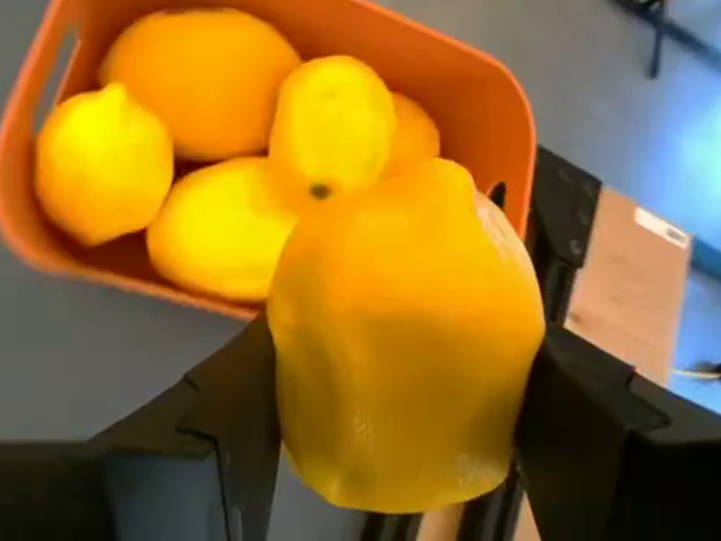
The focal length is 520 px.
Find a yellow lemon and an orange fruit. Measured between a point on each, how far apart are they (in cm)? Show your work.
Yellow lemon: pixel (103, 172), depth ≈ 19.0 cm
Orange fruit: pixel (203, 61), depth ≈ 21.3 cm
Difference in the image plane ≈ 5.8 cm
Depth difference = 21.3 - 19.0 = 2.3 cm
Total distance = sqrt(difference in the image plane^2 + depth difference^2) = sqrt(5.8^2 + 2.3^2) = 6.2 cm
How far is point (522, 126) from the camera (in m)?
0.245
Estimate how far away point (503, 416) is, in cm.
8.5
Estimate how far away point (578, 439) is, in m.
0.068
